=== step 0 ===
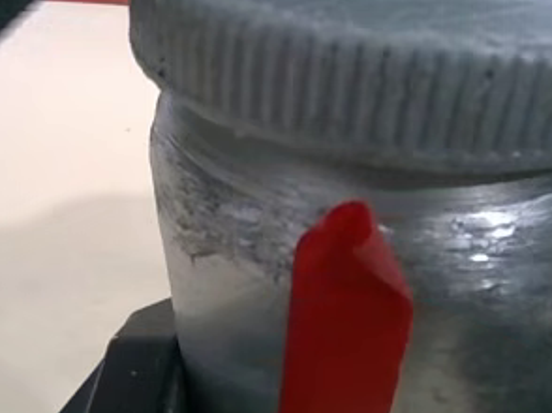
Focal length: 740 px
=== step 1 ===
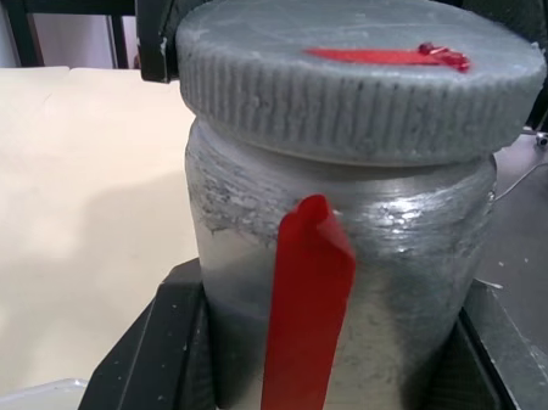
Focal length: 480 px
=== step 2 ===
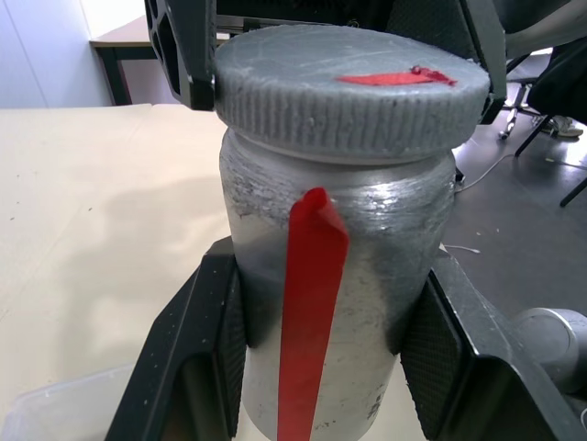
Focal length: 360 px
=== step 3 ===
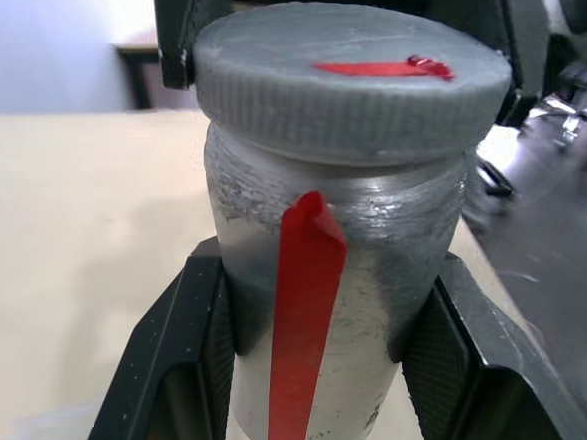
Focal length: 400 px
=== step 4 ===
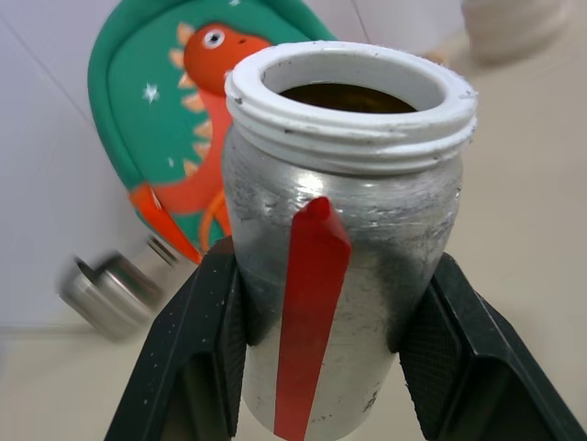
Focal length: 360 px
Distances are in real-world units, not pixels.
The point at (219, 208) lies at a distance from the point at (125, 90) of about 13.5 centimetres.
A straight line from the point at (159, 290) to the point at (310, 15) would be 34.0 centimetres long.
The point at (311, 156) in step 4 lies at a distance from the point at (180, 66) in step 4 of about 33.2 centimetres.
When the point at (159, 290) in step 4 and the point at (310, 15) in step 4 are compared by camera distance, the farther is the point at (159, 290) in step 4.
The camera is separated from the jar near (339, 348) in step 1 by 6.3 centimetres.
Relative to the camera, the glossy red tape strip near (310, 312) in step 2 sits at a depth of 6.5 centimetres.
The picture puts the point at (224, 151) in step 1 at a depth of 6.2 centimetres.
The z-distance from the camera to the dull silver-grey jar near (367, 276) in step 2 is 6.1 centimetres.
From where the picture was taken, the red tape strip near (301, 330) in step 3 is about 6.6 centimetres away.
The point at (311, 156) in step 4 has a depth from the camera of 5.4 centimetres.
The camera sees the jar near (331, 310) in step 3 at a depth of 6.3 centimetres.
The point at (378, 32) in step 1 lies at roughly 6.4 centimetres from the camera.
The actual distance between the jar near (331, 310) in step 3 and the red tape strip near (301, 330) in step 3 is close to 0.7 centimetres.
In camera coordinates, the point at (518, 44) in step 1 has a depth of 6.4 centimetres.
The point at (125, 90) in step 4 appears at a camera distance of 32.6 centimetres.
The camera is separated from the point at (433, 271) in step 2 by 7.2 centimetres.
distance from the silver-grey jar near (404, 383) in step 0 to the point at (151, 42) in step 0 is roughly 3.5 centimetres
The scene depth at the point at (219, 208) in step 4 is 34.3 centimetres.
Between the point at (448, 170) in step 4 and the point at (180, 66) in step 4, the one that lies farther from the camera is the point at (180, 66) in step 4.
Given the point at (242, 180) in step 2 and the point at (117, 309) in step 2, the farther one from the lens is the point at (117, 309) in step 2.
